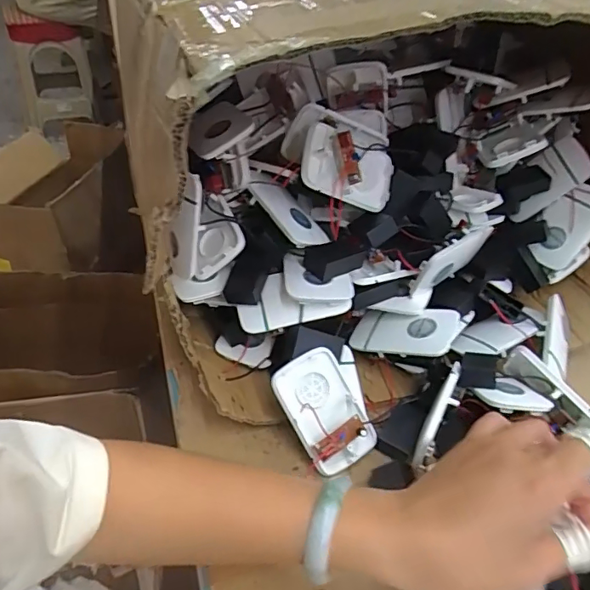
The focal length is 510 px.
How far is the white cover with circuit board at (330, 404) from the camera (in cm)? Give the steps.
Endpoints: (301, 355), (358, 461)
Physical size ≈ 9.8 cm
Size in the image = √((358 − 301)² + (461 − 355)²) = 120 px
Depth = focal length × physical size ÷ size in the image = 510 × 9.8 ÷ 120 = 41.6 cm
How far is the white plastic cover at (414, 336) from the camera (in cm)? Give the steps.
Endpoints: (351, 333), (460, 333)
Physical size ≈ 10.1 cm
Size in the image = 460 − 351 = 109 px
Depth = focal length × physical size ÷ size in the image = 510 × 10.1 ÷ 109 = 47.3 cm
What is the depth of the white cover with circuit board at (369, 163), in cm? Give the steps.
Endpoints: (303, 150), (390, 185)
Physical size ≈ 8.2 cm
Size in the image = √((390 − 303)² + (185 − 150)²) = 94 px
Depth = focal length × physical size ÷ size in the image = 510 × 8.2 ÷ 94 = 44.5 cm
